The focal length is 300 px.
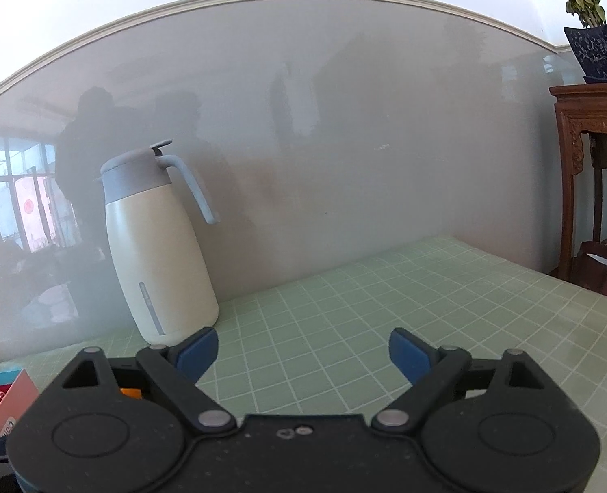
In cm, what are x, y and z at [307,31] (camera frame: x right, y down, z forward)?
(0.7, -38.4, 43.8)

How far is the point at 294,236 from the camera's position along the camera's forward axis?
1.657 ft

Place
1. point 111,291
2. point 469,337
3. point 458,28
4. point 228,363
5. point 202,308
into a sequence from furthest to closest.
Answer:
point 458,28 > point 111,291 > point 202,308 > point 228,363 > point 469,337

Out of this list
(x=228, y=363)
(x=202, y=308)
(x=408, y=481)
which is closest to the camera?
(x=408, y=481)

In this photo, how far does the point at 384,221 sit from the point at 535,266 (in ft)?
1.93

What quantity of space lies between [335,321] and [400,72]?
0.48 m

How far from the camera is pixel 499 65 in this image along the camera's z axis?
557 millimetres

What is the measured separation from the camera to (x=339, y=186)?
0.51 m

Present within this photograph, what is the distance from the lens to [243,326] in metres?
0.38

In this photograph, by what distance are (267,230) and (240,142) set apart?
149mm

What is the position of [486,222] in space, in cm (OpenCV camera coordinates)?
(43.3, -6.1, 61.9)

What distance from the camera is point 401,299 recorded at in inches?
14.57

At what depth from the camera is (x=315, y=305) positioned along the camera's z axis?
40.4cm

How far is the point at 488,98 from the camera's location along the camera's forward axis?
0.56 metres

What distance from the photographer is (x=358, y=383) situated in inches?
9.65

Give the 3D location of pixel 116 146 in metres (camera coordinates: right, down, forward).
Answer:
(-0.299, -0.164, 0.400)

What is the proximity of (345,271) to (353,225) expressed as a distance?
88 mm

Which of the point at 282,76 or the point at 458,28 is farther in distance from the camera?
the point at 458,28

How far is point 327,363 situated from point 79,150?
0.49 meters

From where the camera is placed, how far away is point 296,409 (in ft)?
0.76

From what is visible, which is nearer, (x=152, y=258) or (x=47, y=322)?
(x=152, y=258)

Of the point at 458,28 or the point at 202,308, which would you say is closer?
the point at 202,308

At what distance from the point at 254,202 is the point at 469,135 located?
0.49 meters
